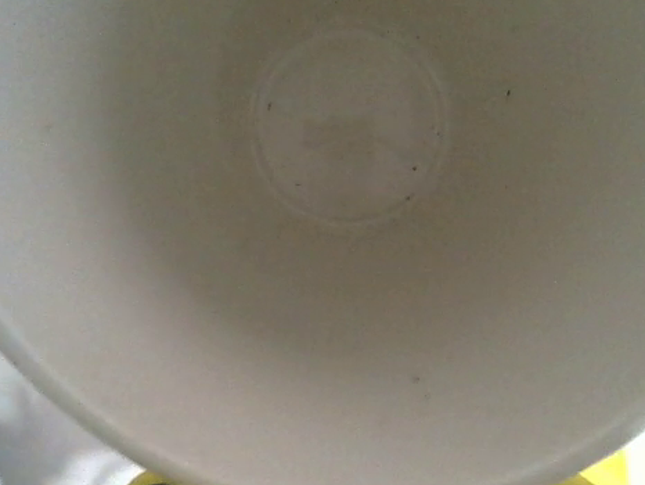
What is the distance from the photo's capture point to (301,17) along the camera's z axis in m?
0.128

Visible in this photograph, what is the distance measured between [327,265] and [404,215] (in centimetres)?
2.9

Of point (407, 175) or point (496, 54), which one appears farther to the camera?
point (407, 175)

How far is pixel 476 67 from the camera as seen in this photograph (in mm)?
117

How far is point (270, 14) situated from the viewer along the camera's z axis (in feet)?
0.399

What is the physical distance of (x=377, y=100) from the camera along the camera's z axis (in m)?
0.136

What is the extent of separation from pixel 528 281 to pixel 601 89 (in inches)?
1.28

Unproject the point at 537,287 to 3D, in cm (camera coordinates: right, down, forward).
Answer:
(3.1, 0.7, 7.7)

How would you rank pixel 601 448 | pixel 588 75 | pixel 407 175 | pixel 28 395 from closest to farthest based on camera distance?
pixel 601 448 → pixel 588 75 → pixel 407 175 → pixel 28 395

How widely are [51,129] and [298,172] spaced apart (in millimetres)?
70

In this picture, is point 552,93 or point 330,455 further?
point 552,93

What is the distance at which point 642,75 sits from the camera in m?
0.073

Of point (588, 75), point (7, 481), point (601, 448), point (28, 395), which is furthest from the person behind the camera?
point (28, 395)

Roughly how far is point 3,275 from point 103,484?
729 millimetres

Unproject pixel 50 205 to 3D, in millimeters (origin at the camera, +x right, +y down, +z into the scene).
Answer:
(-33, -4, 69)

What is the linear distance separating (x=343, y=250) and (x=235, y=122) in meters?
0.038

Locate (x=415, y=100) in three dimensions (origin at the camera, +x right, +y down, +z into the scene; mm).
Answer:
(23, -35, 134)

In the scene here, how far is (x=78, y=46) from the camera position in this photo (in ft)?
0.260

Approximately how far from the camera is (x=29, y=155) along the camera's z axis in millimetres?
69

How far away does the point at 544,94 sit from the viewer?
97 mm

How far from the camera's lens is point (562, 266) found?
2.97 inches

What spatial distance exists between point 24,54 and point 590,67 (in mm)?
81

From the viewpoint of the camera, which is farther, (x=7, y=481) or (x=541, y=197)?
(x=7, y=481)
